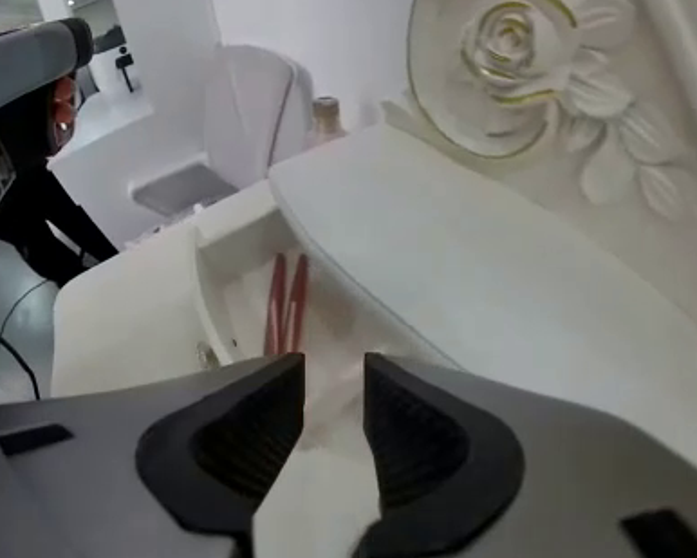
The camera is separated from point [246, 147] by 61.3cm.
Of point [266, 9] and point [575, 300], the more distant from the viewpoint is point [266, 9].
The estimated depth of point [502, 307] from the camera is 13.1cm.
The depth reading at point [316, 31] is 26.8cm.
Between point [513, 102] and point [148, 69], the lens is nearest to point [513, 102].
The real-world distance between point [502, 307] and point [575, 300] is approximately 4.6cm.
